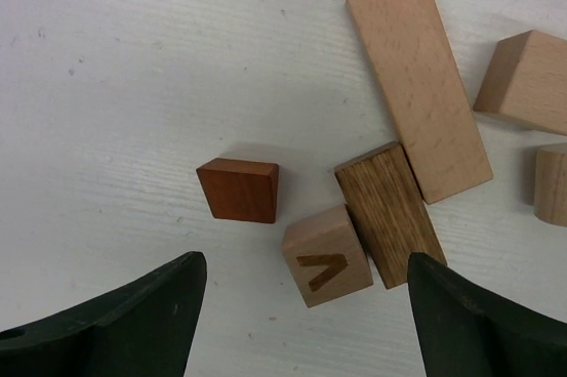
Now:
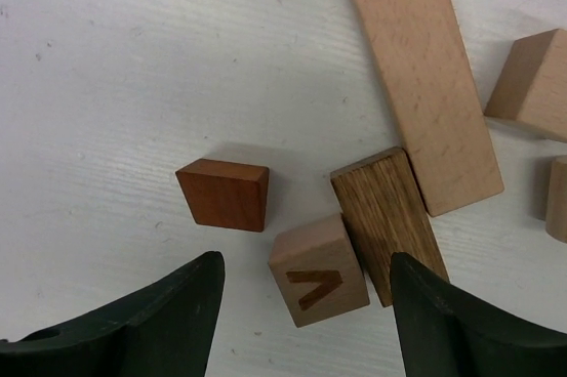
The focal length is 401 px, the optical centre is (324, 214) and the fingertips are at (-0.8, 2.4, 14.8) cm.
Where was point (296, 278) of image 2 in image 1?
[306, 262]
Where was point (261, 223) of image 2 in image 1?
[273, 215]
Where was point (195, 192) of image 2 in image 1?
[213, 187]
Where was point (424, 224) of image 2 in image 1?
[422, 212]
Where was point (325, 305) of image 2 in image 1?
[333, 286]
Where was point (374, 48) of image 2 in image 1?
[370, 53]
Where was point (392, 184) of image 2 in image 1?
[390, 176]
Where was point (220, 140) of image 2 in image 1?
[234, 141]
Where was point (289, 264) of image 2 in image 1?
[299, 250]
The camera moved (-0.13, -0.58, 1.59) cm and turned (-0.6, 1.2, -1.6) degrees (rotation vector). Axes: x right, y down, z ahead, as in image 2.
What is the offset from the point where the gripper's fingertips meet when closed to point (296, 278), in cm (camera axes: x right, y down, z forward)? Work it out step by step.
In image 1: (306, 262)
Lens distortion: small
Corrected for the turn = (306, 262) rotated by (0.6, -1.2, 1.6) degrees = (296, 257)
Parallax in y = 257 - 278 = -21 px
Pixels from centre = 257 - 214 = 43 px
Depth = (focal length · move down - pixels from centre · move ahead) / parallax = (401 · (-0.58) - 43 · 1.59) / (-21) = (-232.58 - 68.37) / (-21) = -300.95 / (-21) = 14.3 cm
Right of the camera = (x - centre x) · depth / focal length = (296 - 324) · 14.3 / 401 = -1.0 cm
Down from the camera = (y - centre y) · depth / focal length = (278 - 214) · 14.3 / 401 = 2.3 cm
Offset = (right, down, depth) - fingertips = (-1.0, 2.3, 14.3) - (-0.8, 2.4, 14.8) = (-0.2, -0.1, -0.5) cm
If I closed now, would that point be between the fingertips? yes
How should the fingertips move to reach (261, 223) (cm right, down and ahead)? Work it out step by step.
In image 1: (273, 215)
Lens distortion: small
Corrected for the turn = (273, 215) rotated by (0.6, -1.2, 1.6) degrees = (264, 209)
Parallax in y = 209 - 223 = -14 px
Pixels from centre = 209 - 214 = -5 px
Depth = (focal length · move down - pixels from centre · move ahead) / parallax = (401 · (-0.58) - (-5) · 1.59) / (-14) = (-232.58 - (-7.95)) / (-14) = -224.63 / (-14) = 16.0 cm
Right of the camera = (x - centre x) · depth / focal length = (261 - 324) · 16.0 / 401 = -2.5 cm
Down from the camera = (y - centre y) · depth / focal length = (223 - 214) · 16.0 / 401 = 0.4 cm
Offset = (right, down, depth) - fingertips = (-2.5, 0.4, 16.0) - (-0.8, 2.4, 14.8) = (-1.7, -2.0, 1.2) cm
If I closed now, would that point be between the fingertips? no
